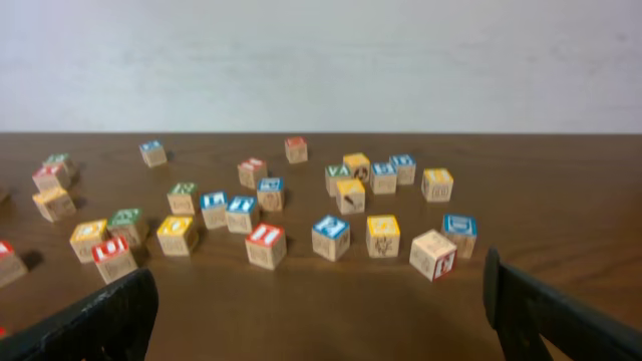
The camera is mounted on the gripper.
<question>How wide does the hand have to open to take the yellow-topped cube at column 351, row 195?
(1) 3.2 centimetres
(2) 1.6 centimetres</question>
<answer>(1) 3.2 centimetres</answer>
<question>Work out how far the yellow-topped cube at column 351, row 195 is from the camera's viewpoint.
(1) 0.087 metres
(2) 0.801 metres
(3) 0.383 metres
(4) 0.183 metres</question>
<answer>(3) 0.383 metres</answer>
